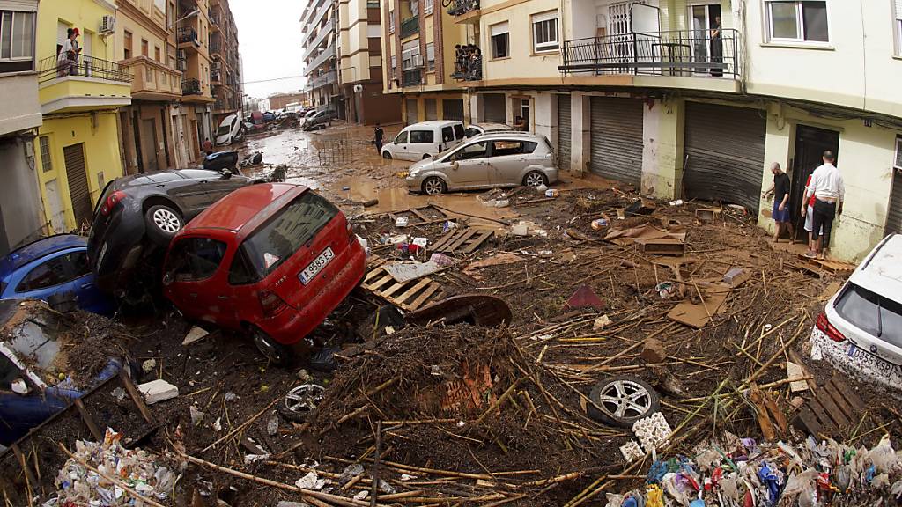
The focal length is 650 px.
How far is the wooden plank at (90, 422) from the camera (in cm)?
575.0
